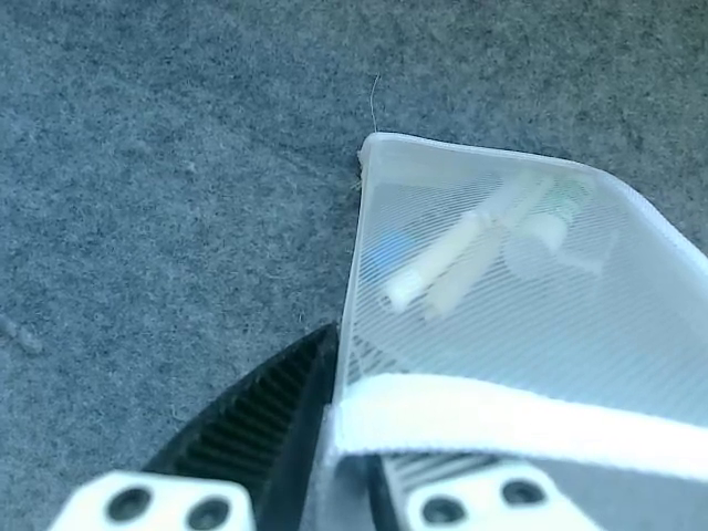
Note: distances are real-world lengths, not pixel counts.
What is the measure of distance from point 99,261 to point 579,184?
25.1cm

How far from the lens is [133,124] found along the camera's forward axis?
26.1cm

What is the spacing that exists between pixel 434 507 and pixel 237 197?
21.4 cm

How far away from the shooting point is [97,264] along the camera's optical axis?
0.849 feet

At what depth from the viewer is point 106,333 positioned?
0.847 feet

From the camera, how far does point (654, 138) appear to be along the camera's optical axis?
263 millimetres

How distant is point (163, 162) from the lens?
261 mm

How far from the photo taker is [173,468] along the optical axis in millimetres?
81

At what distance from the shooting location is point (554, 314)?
9.32 inches

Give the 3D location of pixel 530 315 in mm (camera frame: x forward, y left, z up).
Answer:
(240, -84, -25)

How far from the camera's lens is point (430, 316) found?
248 mm

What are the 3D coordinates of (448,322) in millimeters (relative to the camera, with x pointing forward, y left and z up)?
(247, -46, -29)

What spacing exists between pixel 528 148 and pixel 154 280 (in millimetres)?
207

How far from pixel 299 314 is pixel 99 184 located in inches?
4.87
